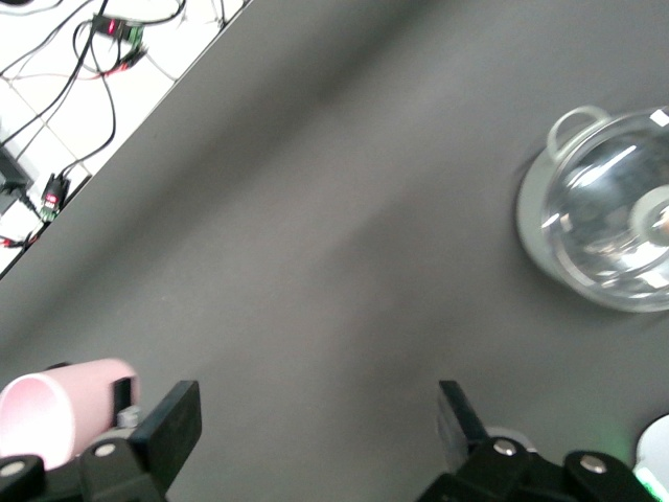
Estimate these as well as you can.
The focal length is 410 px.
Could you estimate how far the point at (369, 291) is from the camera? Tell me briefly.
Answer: Close to 0.683 m.
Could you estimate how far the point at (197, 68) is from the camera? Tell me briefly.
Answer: Close to 0.663 m.
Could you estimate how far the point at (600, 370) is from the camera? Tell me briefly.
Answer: Close to 0.647 m.
